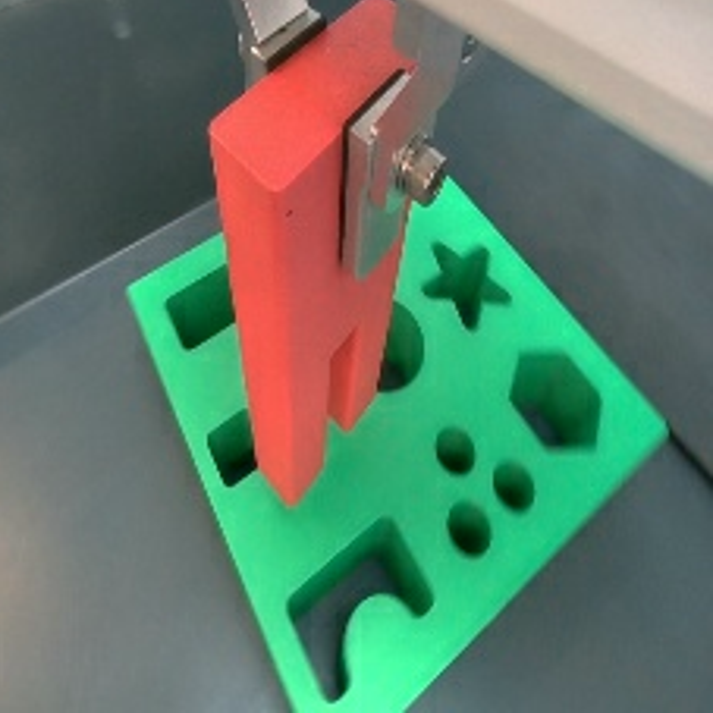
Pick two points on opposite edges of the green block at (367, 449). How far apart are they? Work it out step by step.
Actual span ≈ 23.6 cm
Edge pixels: (213, 511), (604, 355)
Span in the image = √((604 − 213)² + (511 − 355)²) = 421 px
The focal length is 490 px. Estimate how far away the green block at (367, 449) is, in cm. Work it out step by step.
Depth = focal length × actual span ÷ span in the image = 490 × 23.6 ÷ 421 = 27.5 cm
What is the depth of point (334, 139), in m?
0.11
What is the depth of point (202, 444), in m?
0.26
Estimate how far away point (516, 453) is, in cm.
26.2
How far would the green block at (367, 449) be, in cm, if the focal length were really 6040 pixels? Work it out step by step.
Depth = focal length × actual span ÷ span in the image = 6040 × 23.6 ÷ 421 = 338.6 cm
